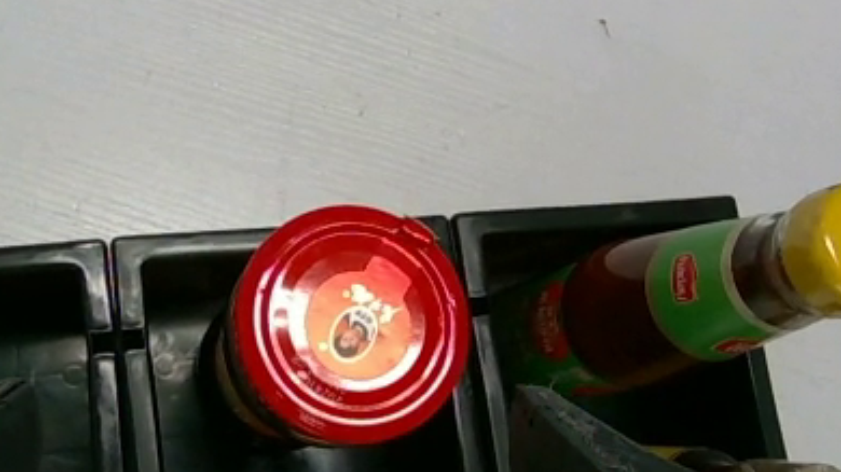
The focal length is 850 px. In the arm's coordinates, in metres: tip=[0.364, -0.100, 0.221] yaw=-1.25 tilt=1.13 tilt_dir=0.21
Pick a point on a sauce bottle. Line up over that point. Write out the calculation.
Sauce bottle: pixel (654, 307)
Spot straight below the gripper: (171, 459)
Error right in the image ~ 0.133 m
Error up in the image ~ 0.041 m
Image right, in the arm's axes = (cos(yaw), sin(yaw)) = (cos(-1.25), sin(-1.25)) = (0.315, -0.949)
Image up, in the arm's axes = (-sin(yaw), cos(yaw)) = (0.949, 0.315)
Move = error right * image right + error up * image up = 0.133 * (0.315, -0.949) + 0.041 * (0.949, 0.315) = (0.081, -0.113) m
Goal = tip + move = (0.364, -0.100) + (0.081, -0.113) = (0.445, -0.213) m
Length of the move = sqrt(0.081**2 + (-0.113)**2) = 0.139 m
Lined up before moving (within 0.02 m)? 0.139 >= 0.02, so no
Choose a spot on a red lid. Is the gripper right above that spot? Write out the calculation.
Red lid: pixel (348, 309)
Spot straight below the gripper: (171, 459)
Error right in the image ~ 0.034 m
Error up in the image ~ 0.034 m
Image right, in the arm's axes = (cos(yaw), sin(yaw)) = (cos(-1.25), sin(-1.25)) = (0.315, -0.949)
Image up, in the arm's axes = (-sin(yaw), cos(yaw)) = (0.949, 0.315)
Move = error right * image right + error up * image up = 0.034 * (0.315, -0.949) + 0.034 * (0.949, 0.315) = (0.043, -0.022) m
Goal = tip + move = (0.364, -0.100) + (0.043, -0.022) = (0.407, -0.122) m
Length of the move = sqrt(0.043**2 + (-0.022)**2) = 0.048 m
Lined up (within 0.02 m)? 0.048 >= 0.02, so no
